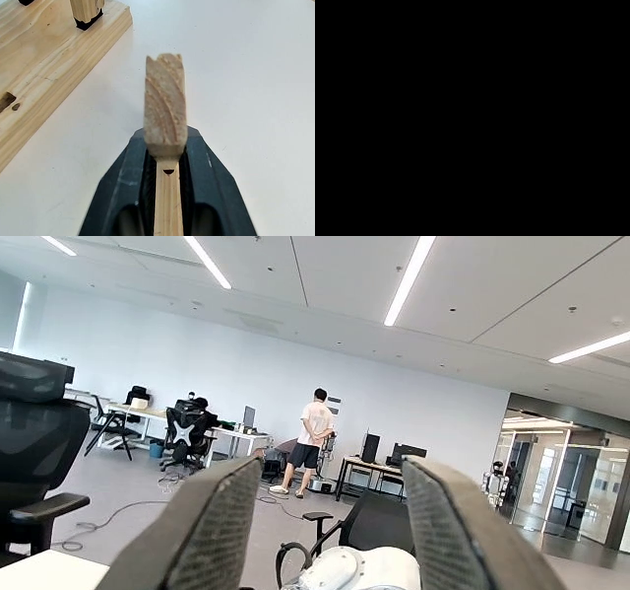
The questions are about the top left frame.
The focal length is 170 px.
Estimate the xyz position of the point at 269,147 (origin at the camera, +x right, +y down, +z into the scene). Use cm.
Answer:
(10.6, 2.8, 15.5)

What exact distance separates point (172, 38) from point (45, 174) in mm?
197

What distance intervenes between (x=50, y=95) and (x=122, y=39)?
0.348 feet

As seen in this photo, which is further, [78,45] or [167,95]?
[78,45]

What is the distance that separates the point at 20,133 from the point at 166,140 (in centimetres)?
14.7

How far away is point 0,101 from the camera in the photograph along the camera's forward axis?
14.5cm

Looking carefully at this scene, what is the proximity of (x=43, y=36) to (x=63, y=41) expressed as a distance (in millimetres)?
20

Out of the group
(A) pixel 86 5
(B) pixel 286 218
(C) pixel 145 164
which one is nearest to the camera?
(C) pixel 145 164

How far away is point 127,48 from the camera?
204mm

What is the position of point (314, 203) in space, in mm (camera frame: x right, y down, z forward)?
(134, 73, 135)

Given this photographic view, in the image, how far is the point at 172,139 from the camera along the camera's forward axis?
0.196ft

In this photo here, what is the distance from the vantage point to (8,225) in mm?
132

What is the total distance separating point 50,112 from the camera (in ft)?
0.539

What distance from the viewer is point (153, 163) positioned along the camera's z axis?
0.069 meters

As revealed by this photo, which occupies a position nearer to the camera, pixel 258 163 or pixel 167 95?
pixel 167 95

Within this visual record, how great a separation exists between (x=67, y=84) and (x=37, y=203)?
107 millimetres

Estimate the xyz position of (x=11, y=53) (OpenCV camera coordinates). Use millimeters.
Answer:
(-138, -60, 166)

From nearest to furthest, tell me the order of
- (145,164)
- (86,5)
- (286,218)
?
(145,164) → (286,218) → (86,5)

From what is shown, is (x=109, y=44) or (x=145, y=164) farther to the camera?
(x=109, y=44)

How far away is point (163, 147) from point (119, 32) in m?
0.188

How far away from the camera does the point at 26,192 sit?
0.463 ft

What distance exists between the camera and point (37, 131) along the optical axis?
16.1 cm

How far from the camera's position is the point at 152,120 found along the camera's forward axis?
62 millimetres
